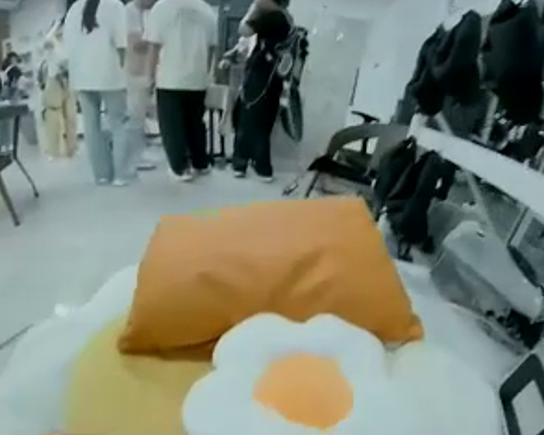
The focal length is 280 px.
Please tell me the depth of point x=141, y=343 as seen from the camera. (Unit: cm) 41.8 centimetres
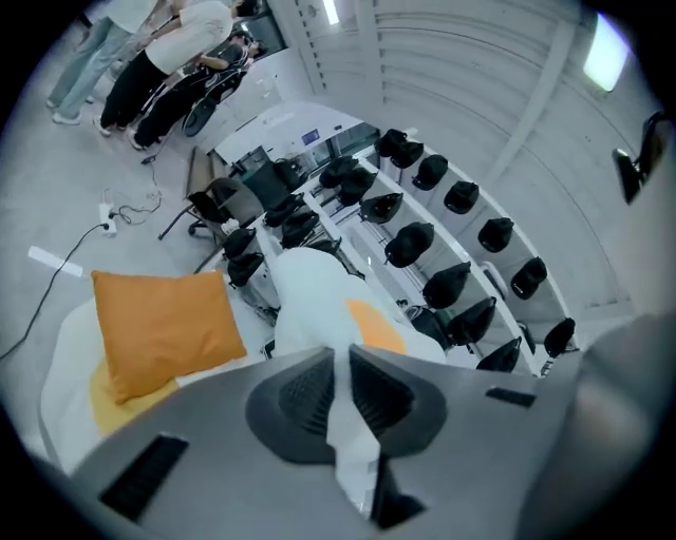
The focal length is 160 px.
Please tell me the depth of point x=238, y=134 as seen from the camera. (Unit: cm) 214.8 centimetres
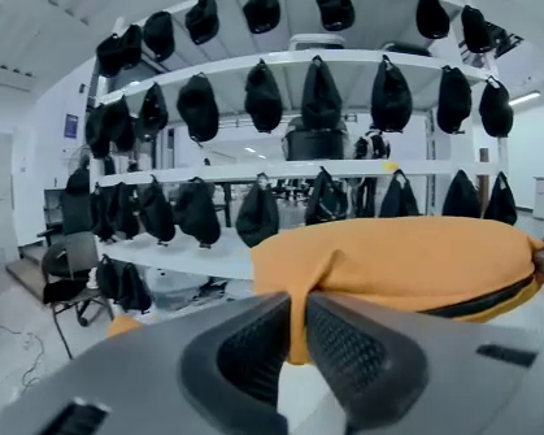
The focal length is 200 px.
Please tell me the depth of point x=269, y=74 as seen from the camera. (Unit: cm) 56.1 centimetres
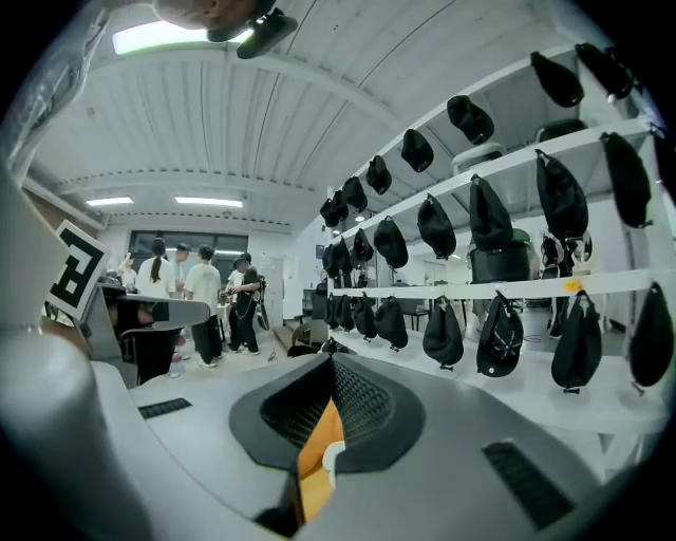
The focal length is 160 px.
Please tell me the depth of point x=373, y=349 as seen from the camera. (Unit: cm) 89.7 centimetres
